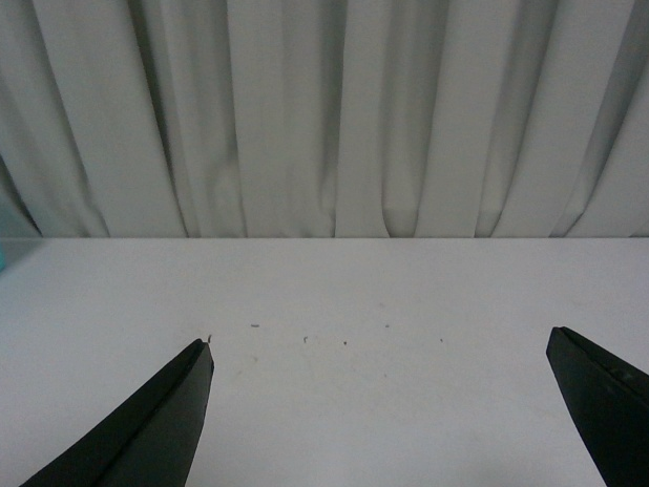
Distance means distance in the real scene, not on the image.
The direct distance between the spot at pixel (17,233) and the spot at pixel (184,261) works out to two hundred eighty-five millimetres.
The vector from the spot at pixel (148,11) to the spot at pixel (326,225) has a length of three hundred fifty-six millimetres.
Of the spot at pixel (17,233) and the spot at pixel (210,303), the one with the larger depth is the spot at pixel (17,233).
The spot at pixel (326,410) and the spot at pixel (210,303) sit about two hundred twenty-two millimetres from each other.
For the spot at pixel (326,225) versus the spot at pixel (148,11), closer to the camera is the spot at pixel (148,11).
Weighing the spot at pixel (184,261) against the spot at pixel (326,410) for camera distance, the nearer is the spot at pixel (326,410).
